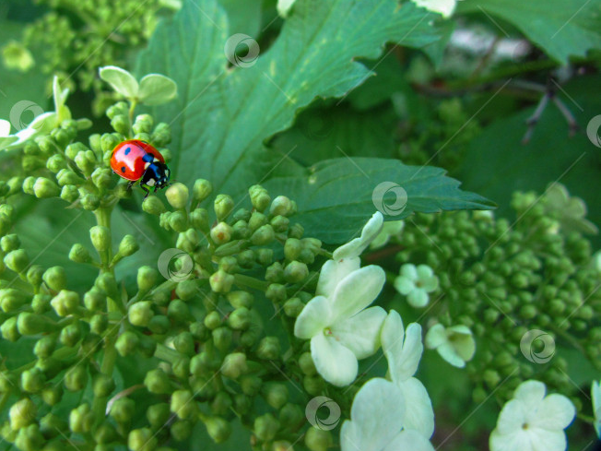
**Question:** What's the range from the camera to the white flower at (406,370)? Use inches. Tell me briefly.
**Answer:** The camera is 2.6 inches from the white flower at (406,370).

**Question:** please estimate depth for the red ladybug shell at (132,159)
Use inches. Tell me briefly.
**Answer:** 2.9 inches.

